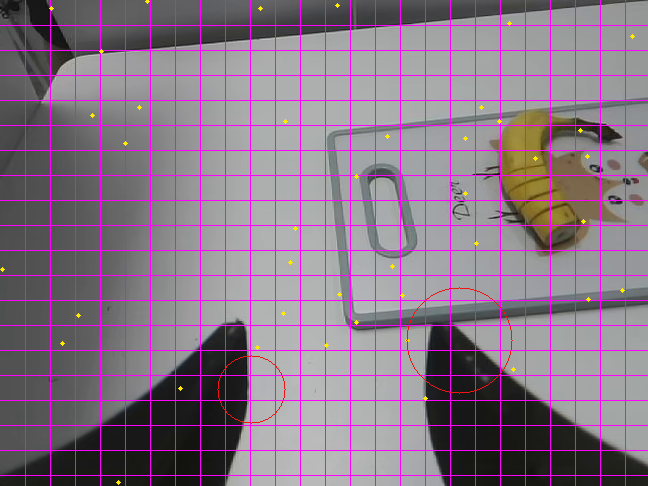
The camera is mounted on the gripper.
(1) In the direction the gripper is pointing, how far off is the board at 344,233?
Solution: About 30.4cm.
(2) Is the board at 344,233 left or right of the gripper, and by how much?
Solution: 1.1cm to the right.
